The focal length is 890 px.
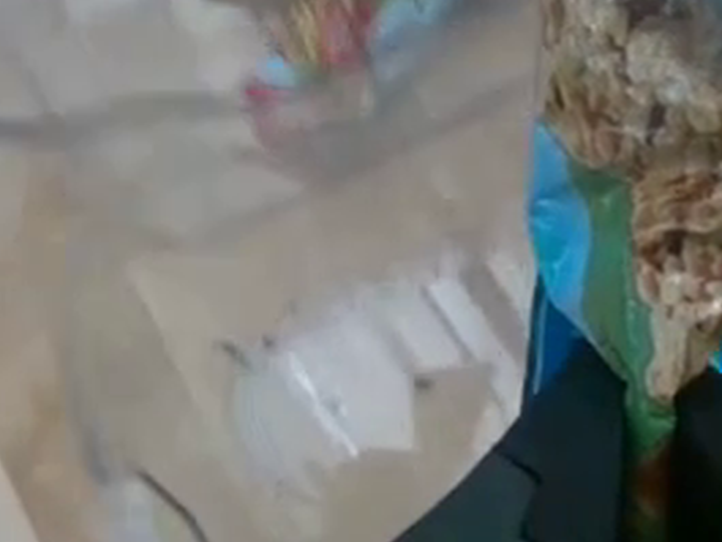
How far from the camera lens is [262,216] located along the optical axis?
28.0cm

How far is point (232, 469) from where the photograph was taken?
261 mm

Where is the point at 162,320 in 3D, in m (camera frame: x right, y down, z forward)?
(-0.055, 0.014, 0.272)

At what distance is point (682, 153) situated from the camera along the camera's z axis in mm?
85

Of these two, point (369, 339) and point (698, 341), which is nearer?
point (698, 341)

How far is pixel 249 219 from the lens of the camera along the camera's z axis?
28.0 centimetres

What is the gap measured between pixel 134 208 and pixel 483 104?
0.112m

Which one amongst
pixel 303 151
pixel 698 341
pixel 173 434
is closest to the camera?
pixel 698 341

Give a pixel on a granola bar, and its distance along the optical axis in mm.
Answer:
(696, 118), 84 mm

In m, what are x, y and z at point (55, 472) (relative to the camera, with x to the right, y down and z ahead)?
(-0.080, 0.054, 0.262)

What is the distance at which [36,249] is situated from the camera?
0.914 ft

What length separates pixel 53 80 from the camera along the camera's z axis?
0.292 meters

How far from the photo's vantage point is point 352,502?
257 mm

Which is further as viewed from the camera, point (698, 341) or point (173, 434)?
point (173, 434)

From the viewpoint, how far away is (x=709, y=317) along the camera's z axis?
0.273 ft

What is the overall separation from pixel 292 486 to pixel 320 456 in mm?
11

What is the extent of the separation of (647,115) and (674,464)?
3.5 centimetres

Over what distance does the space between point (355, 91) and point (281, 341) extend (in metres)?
0.079
